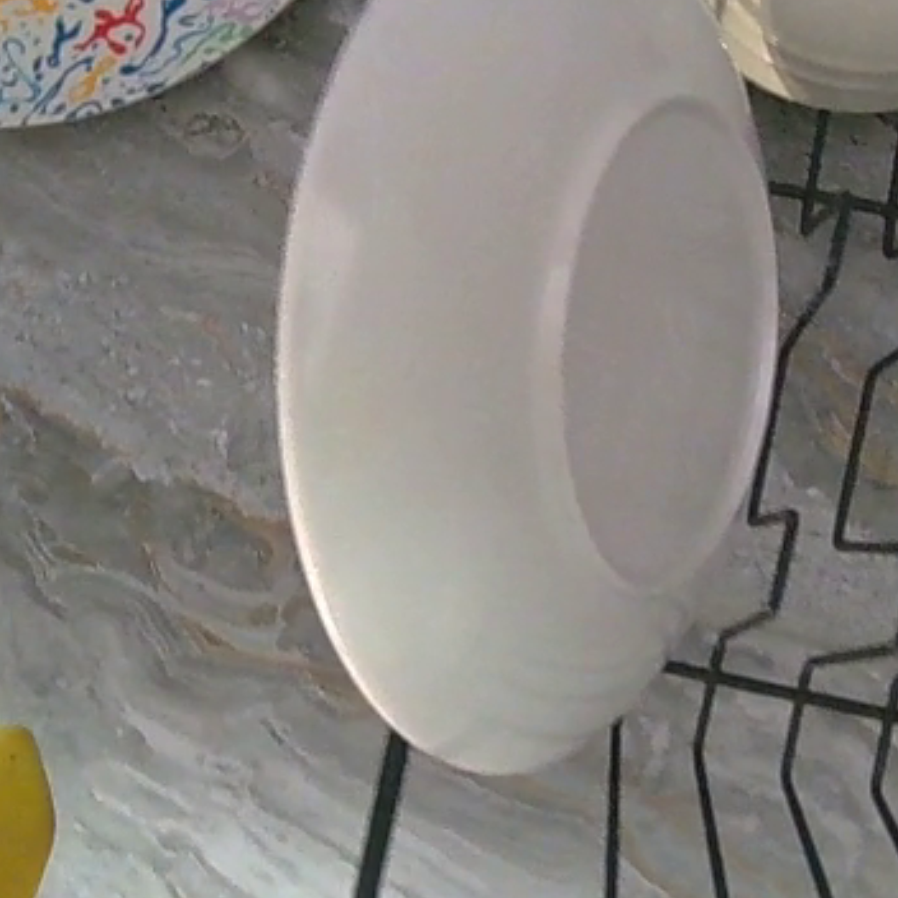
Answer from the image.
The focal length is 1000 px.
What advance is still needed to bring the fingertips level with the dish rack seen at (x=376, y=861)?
6.5 cm

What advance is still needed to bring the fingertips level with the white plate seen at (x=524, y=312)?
9.9 cm

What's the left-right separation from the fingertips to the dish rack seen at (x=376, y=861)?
Left: 3.0 cm

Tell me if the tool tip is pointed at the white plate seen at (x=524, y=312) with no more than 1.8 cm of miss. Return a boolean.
True

